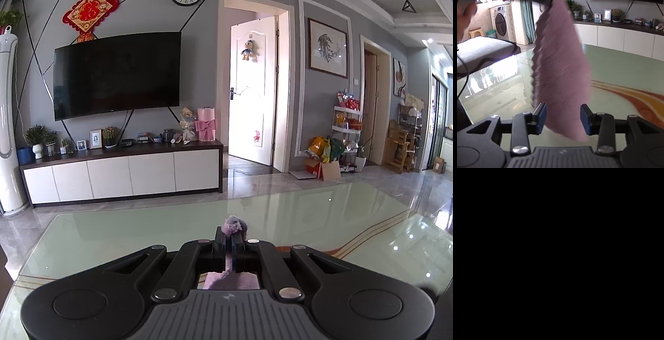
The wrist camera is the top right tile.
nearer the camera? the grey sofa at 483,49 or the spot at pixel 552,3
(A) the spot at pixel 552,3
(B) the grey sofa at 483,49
(A) the spot at pixel 552,3
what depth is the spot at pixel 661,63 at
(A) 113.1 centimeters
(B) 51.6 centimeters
(B) 51.6 centimeters
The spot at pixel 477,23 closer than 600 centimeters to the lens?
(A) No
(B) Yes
(B) Yes
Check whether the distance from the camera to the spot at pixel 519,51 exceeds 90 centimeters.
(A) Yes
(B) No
(A) Yes
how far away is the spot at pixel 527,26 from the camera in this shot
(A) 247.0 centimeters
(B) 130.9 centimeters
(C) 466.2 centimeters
(A) 247.0 centimeters
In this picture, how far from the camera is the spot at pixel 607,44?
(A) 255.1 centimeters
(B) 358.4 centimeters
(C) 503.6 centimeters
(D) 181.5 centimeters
(D) 181.5 centimeters
